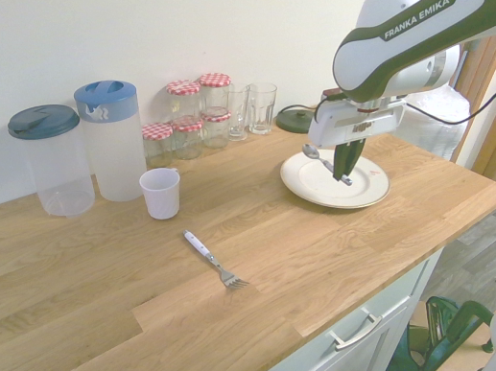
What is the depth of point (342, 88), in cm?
53.2
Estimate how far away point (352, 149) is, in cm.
74.0
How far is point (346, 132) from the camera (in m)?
0.688
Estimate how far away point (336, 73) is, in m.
0.534
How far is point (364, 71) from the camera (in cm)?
49.1
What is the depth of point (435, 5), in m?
0.400
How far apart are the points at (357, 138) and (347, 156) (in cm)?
4.4
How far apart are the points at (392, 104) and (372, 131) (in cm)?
6.0
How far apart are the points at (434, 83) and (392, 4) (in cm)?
13.2
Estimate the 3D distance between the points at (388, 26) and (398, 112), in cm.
29.3
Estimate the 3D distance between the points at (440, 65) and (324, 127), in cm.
19.4
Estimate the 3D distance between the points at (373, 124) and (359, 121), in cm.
3.7
